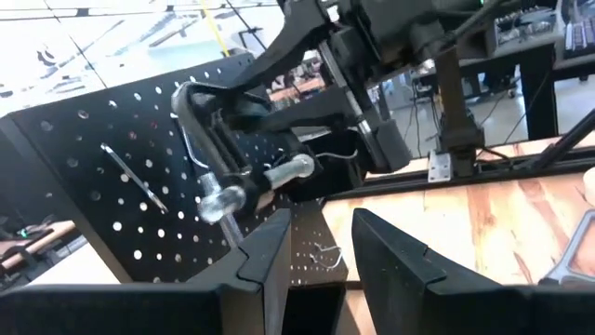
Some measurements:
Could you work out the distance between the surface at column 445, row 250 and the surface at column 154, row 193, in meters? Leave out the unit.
0.506
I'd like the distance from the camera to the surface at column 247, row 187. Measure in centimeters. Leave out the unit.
14.0
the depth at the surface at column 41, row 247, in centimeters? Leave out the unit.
181.7
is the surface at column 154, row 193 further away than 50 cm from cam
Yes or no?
No
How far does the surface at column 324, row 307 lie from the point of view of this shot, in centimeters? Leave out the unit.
30.2
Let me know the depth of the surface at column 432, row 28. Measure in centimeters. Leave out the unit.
16.1
